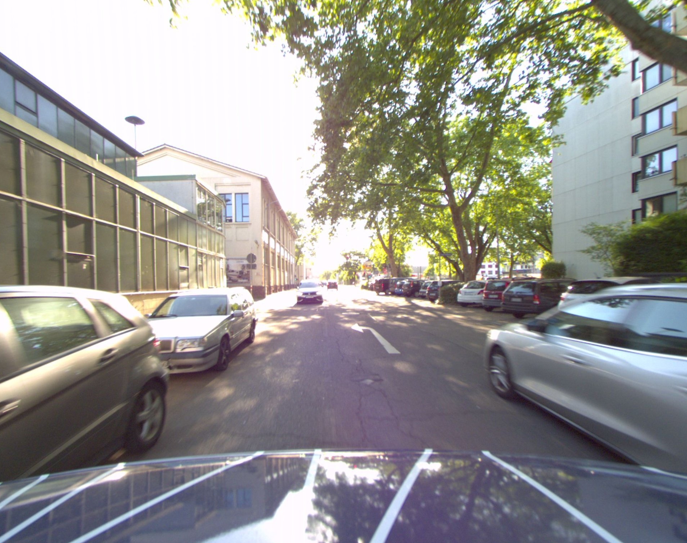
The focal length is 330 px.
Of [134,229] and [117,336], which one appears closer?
[117,336]

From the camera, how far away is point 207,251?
1613cm

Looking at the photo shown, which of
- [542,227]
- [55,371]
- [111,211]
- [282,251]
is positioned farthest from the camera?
[542,227]

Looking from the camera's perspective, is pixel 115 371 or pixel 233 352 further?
pixel 233 352

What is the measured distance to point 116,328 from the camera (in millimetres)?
2808

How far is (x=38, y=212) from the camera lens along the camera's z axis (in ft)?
20.4

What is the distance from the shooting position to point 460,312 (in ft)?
51.4

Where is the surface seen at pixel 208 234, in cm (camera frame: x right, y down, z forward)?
(-697, -188, 1625)

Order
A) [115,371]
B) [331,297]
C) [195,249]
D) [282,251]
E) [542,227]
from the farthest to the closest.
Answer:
[542,227] > [282,251] > [331,297] > [195,249] > [115,371]

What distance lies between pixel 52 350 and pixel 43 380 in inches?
7.6

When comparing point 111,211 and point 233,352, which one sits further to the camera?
point 111,211

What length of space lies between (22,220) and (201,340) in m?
4.57

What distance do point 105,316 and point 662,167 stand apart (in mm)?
29810

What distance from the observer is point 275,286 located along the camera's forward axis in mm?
38531

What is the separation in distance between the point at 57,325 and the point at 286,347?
19.8 feet

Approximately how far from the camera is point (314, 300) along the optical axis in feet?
72.0

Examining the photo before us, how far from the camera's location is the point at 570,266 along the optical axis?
104 ft

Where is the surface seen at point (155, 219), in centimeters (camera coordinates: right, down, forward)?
(-668, -183, 1108)

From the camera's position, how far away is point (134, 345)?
3.01m

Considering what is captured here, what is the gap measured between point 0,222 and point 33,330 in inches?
213

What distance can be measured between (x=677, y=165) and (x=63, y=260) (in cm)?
2802

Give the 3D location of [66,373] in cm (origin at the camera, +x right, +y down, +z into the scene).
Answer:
(-198, 73, 214)

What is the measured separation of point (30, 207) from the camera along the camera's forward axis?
609 cm
